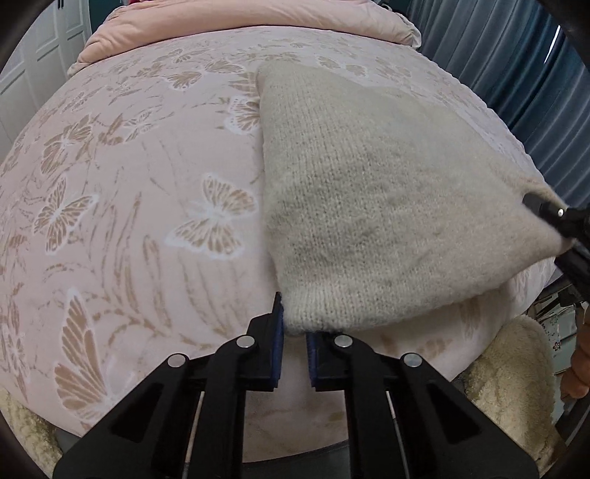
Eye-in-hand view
Query: If I'm looking through this camera, how far away is the cream knitted garment at (375, 199) (cm)? Return JSON.
Result: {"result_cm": 10.2}
Query: I need to know which of pixel (330, 222) and pixel (245, 259) is farther from the camera. Return JSON.
Result: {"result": "pixel (245, 259)"}
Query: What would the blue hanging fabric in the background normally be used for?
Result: It looks like a curtain, which is normally used to cover a window and block light.
Query: Please report the distance between the lens and pixel (288, 434). Use cm. Return JSON.
Result: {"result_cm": 10.3}
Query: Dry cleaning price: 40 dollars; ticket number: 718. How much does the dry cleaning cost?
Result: The dry cleaning costs 40 dollars.
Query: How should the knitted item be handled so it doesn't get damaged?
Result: Gently, without stretching or snagging it
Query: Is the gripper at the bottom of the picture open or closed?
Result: Nearly closed, with a small gap
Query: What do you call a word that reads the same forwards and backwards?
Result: A word that reads the same in both directions is called a palindrome.
